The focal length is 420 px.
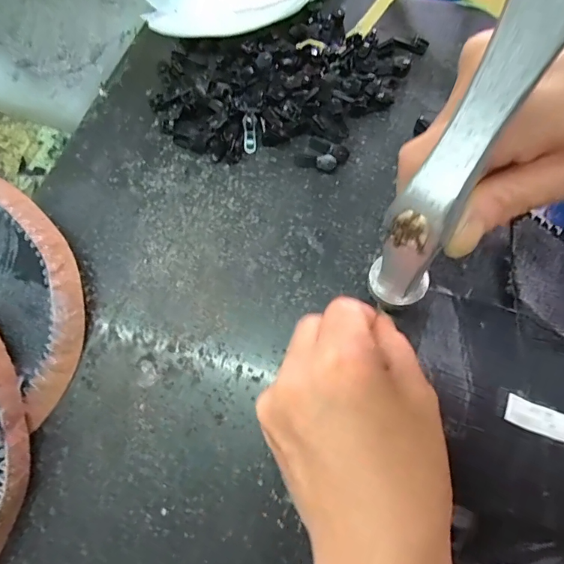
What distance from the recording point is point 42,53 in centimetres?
32.3

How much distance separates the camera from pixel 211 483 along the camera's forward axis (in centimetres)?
20.2

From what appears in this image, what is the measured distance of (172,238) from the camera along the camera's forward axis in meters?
0.257

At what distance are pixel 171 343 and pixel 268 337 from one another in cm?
5.4

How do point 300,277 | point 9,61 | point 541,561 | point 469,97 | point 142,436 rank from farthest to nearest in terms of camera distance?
point 9,61 > point 300,277 > point 142,436 > point 541,561 > point 469,97

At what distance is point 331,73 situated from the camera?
29.9 centimetres

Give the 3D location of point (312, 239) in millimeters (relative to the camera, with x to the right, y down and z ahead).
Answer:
(19, -26, 254)

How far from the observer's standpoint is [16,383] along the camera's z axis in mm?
206

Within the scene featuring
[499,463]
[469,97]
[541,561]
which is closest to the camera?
[469,97]

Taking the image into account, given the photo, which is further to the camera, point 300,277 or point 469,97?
point 300,277

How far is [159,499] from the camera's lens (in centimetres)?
20.0

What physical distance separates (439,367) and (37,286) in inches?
8.40

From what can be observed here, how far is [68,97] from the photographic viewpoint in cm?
30.6

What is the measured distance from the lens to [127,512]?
198 millimetres

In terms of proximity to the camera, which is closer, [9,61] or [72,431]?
[72,431]

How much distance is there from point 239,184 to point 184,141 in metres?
0.054

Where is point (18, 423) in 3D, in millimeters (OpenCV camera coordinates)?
(-129, 69, 203)

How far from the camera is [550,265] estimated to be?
0.233 metres

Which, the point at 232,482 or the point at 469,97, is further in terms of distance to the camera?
the point at 232,482

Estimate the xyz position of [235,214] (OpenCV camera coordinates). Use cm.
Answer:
(-2.9, -4.2, 26.3)

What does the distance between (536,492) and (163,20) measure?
0.386 meters

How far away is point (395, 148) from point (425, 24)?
0.449 feet

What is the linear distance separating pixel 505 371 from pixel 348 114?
191mm
